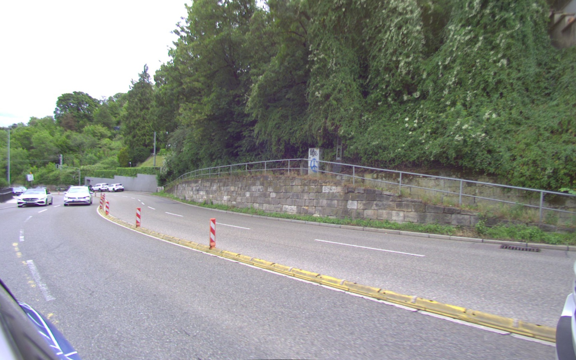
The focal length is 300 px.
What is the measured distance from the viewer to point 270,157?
1844cm

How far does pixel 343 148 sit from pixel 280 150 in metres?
4.63

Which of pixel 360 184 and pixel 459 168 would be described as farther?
pixel 360 184

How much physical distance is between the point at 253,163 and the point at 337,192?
8815 millimetres

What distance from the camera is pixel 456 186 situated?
1075 cm

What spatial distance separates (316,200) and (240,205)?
6.10 m

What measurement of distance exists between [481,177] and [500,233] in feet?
8.10

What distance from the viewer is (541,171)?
362 inches

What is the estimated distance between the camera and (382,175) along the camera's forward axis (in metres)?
12.8

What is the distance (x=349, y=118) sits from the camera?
13856 mm

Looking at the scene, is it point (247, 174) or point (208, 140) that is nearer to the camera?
point (247, 174)

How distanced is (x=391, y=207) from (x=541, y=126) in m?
5.33

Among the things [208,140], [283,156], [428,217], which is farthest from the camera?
[208,140]

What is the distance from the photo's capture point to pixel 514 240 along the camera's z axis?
8043 millimetres

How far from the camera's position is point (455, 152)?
10091 millimetres

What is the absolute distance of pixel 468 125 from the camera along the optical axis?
9917 mm

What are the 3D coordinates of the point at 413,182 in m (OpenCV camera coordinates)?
(5.13, 0.12, 11.77)

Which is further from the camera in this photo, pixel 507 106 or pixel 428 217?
pixel 507 106

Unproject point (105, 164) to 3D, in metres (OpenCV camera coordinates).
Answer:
(-45.47, -3.59, 76.48)

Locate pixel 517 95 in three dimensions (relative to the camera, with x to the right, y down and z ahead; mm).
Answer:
(8142, -2837, 10443)

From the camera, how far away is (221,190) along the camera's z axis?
20.1 m

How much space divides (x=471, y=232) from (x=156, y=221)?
11898 millimetres

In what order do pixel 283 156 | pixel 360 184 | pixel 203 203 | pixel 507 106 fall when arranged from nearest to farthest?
1. pixel 507 106
2. pixel 360 184
3. pixel 283 156
4. pixel 203 203
